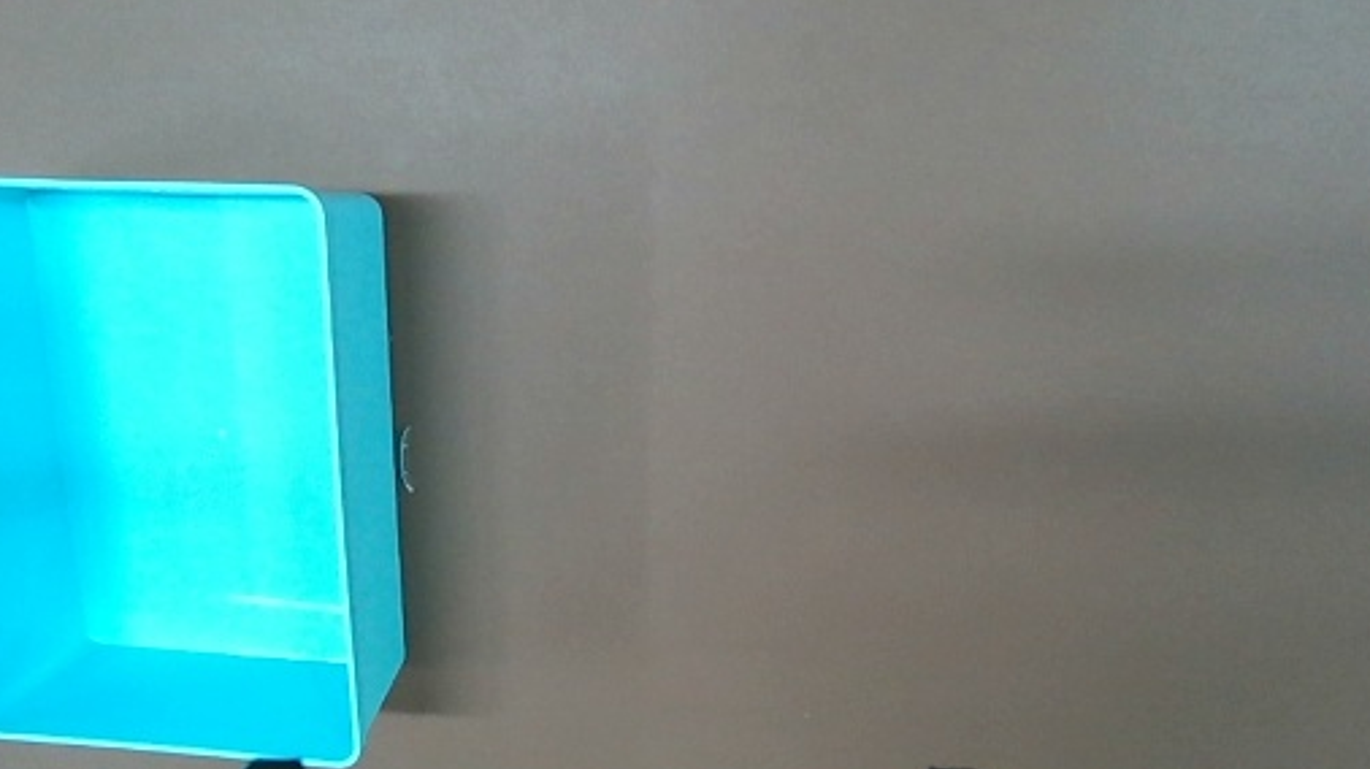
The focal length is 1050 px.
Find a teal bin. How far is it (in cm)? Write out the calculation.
Position in the image: (147, 366)
Opposite edges: (127, 183), (151, 748)
Apparent span = √((151 - 127)² + (748 - 183)²) = 566 px
Physical span ≈ 33.1 cm
Depth = focal length × physical span / apparent span = 1050 × 33.1 / 566 = 61.4 cm
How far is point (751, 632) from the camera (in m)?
0.652
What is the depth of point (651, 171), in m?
0.585
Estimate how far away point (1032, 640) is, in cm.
63.6
